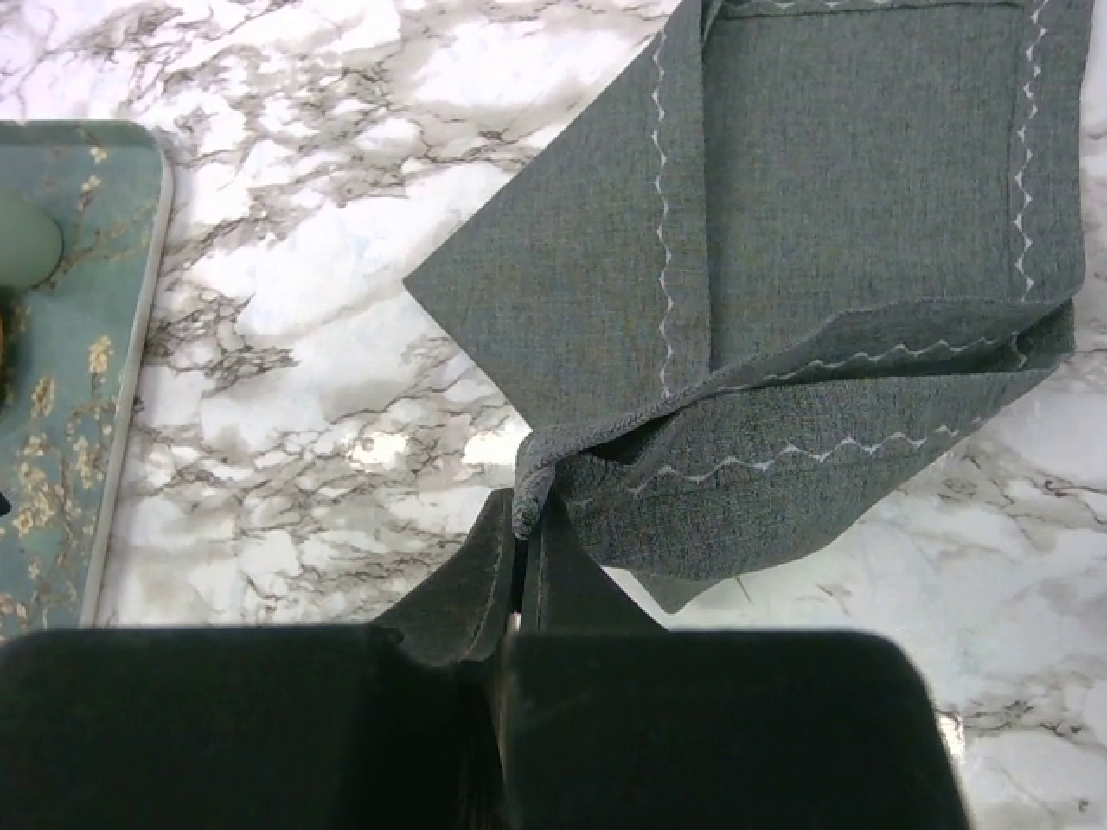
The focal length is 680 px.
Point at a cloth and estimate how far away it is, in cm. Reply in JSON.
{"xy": [793, 258], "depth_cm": 33.3}
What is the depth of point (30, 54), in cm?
51.5
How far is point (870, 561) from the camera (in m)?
0.31
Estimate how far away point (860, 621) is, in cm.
31.1
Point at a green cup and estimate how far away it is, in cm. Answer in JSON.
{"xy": [28, 232], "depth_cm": 44.9}
